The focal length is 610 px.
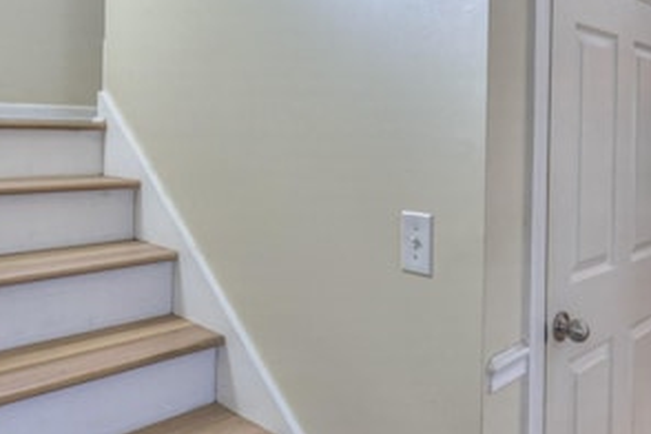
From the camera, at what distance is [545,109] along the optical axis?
1.23m

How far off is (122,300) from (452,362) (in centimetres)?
109

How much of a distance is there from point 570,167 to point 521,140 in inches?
8.8

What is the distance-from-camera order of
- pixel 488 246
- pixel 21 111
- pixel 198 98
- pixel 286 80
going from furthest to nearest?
1. pixel 21 111
2. pixel 198 98
3. pixel 286 80
4. pixel 488 246

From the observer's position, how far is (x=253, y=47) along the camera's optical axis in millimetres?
1647

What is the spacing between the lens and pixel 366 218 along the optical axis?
1.36 metres

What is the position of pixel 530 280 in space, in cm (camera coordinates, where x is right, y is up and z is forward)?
(43, -13, 126)

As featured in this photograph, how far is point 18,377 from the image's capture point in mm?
1570

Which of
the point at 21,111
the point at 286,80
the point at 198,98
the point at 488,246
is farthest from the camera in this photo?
the point at 21,111

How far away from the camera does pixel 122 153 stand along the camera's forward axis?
7.41 ft

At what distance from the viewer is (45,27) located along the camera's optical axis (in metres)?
2.89

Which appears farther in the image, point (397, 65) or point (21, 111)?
point (21, 111)

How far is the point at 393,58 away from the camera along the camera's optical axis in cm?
126

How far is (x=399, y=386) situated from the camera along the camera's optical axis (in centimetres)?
134

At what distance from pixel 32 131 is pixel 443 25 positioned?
160 centimetres

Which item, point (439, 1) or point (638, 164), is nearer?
point (439, 1)

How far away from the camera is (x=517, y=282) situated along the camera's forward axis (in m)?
1.24

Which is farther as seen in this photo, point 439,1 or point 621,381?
point 621,381

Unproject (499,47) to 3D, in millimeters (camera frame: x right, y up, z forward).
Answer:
(334, 325, 1106)

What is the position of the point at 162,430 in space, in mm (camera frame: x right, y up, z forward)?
(-398, -529, 1727)

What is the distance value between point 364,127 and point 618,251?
2.59 feet

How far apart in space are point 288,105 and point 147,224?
0.82 meters

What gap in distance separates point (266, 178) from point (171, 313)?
2.05ft
